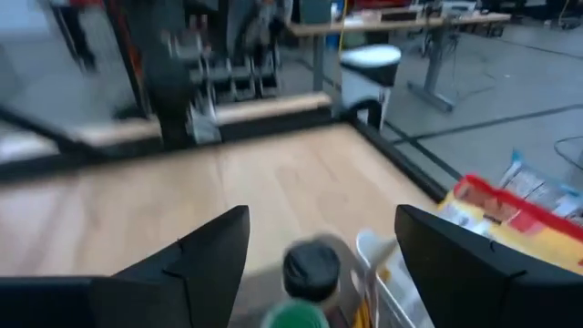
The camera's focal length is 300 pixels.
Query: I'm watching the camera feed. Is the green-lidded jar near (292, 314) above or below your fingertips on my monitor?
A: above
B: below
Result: B
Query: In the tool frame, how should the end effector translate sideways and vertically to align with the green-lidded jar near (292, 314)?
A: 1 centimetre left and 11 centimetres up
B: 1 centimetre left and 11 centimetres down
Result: B
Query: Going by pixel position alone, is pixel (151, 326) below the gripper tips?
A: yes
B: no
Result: A
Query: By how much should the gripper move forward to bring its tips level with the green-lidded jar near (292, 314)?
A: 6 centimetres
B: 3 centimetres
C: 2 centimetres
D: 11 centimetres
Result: A
